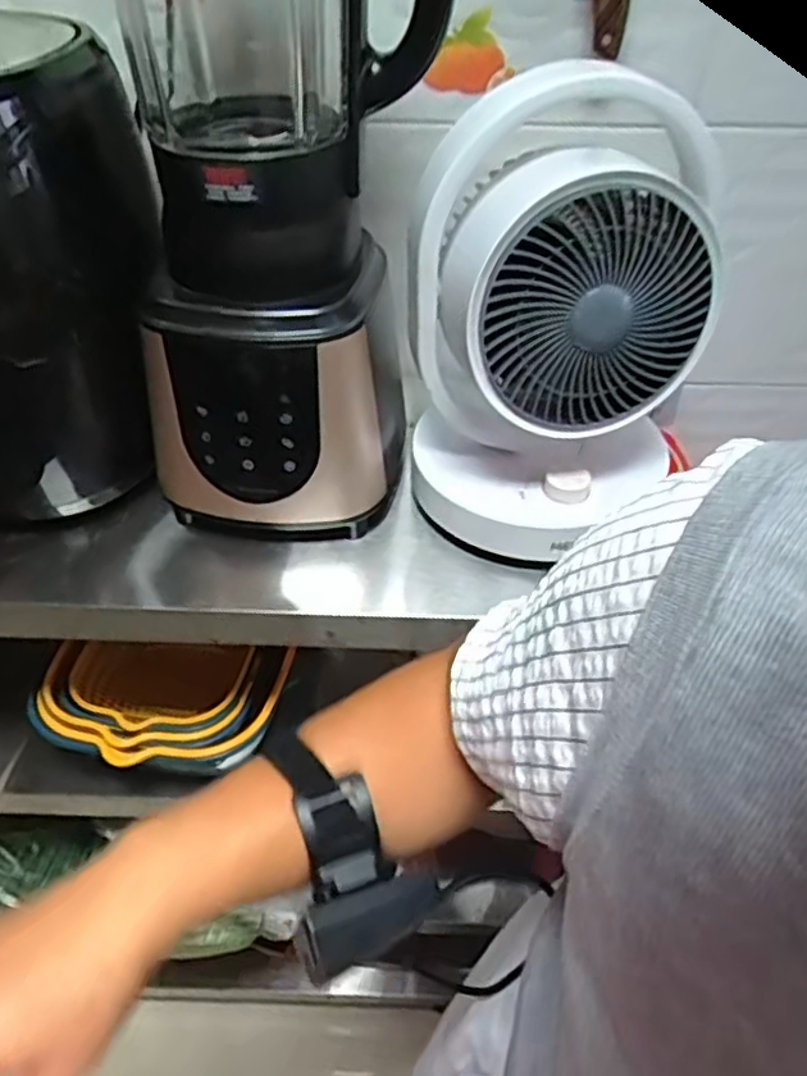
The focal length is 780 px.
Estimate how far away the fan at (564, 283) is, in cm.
55.6
